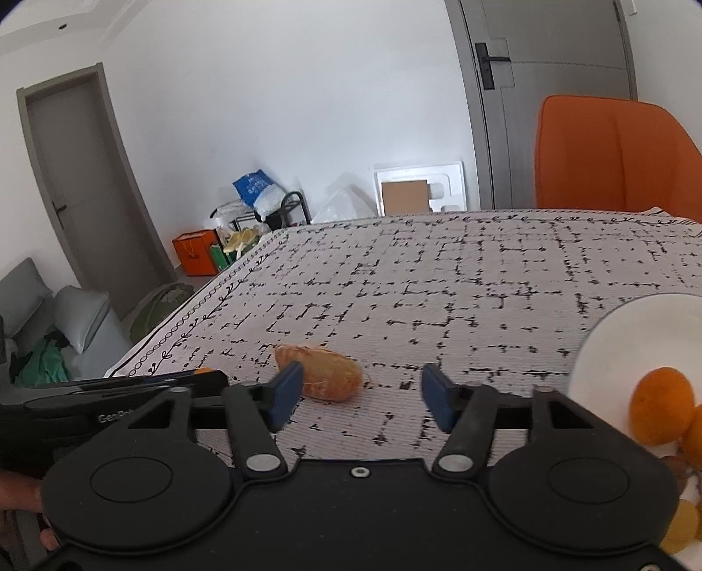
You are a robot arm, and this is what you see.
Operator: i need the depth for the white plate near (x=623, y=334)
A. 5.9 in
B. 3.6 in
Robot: A
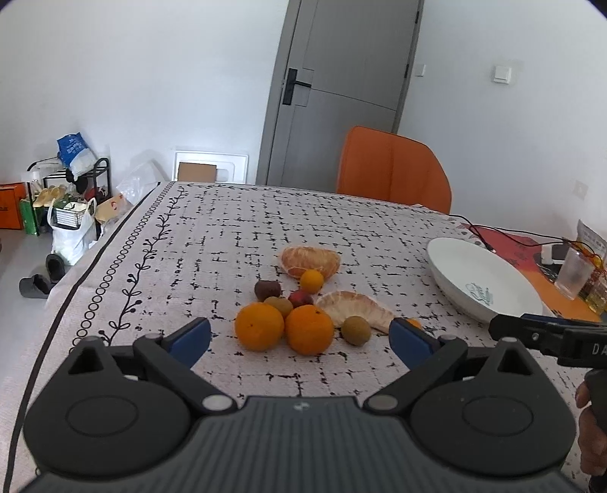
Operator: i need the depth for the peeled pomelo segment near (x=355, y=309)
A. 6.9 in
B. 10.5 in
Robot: B
